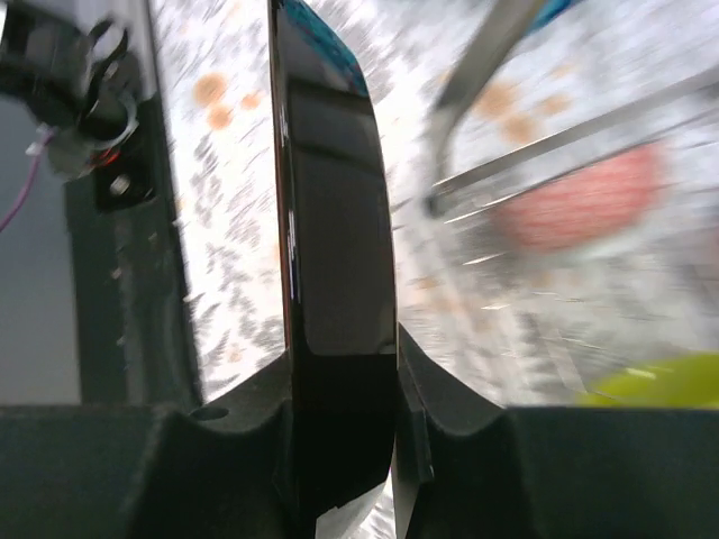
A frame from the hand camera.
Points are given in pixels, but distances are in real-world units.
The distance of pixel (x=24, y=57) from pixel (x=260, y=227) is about 23.5 cm.
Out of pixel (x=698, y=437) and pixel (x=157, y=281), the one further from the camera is pixel (x=157, y=281).
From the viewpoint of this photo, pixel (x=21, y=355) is 46.7 cm away.
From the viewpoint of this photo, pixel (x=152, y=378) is 43.1 cm away.
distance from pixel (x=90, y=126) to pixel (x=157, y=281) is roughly 17.3 cm
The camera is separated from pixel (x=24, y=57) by 36.0 cm.
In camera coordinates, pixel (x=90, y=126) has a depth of 44.8 cm.
